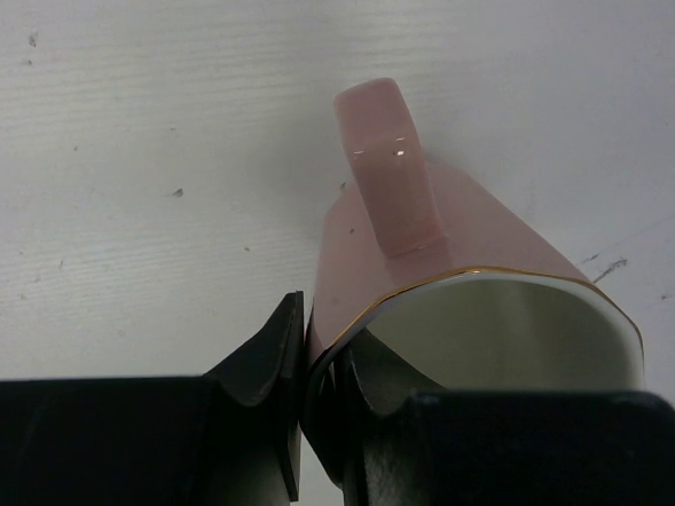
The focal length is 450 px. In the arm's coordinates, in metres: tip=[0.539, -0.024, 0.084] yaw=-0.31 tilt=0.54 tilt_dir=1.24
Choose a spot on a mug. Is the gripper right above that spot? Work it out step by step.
Mug: at (429, 265)
Going straight down, the gripper lands at: (317, 228)
Offset right in the image ≈ 0.027 m
Offset up in the image ≈ 0.024 m (as if seen from straight overhead; perspective puts the point's pixel below the landing spot)
Image right, in the arm's axes = (cos(yaw), sin(yaw)) = (cos(-0.31), sin(-0.31)) = (0.952, -0.305)
Image up, in the arm's axes = (-sin(yaw), cos(yaw)) = (0.305, 0.952)
Move = offset right · image right + offset up · image up = 0.027 · (0.952, -0.305) + 0.024 · (0.305, 0.952) = (0.033, 0.015) m
New position = tip + move = (0.539, -0.024) + (0.033, 0.015) = (0.572, -0.009) m
Length of the move = √(0.033² + 0.015²) = 0.036 m
Lined up (within 0.02 m)? 0.036 ≥ 0.02, so no
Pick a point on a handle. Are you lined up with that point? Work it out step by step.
Handle: at (379, 139)
Going straight down, the gripper lands at: (317, 228)
Offset right in the image ≈ 0.014 m
Offset up in the image ≈ 0.054 m
Image right, in the arm's axes = (cos(yaw), sin(yaw)) = (cos(-0.31), sin(-0.31)) = (0.952, -0.305)
Image up, in the arm's axes = (-sin(yaw), cos(yaw)) = (0.305, 0.952)
Move = offset right · image right + offset up · image up = 0.014 · (0.952, -0.305) + 0.054 · (0.305, 0.952) = (0.030, 0.047) m
New position = tip + move = (0.539, -0.024) + (0.030, 0.047) = (0.569, 0.023) m
Length of the move = √(0.030² + 0.047²) = 0.056 m
Lined up (within 0.02 m)? 0.056 ≥ 0.02, so no
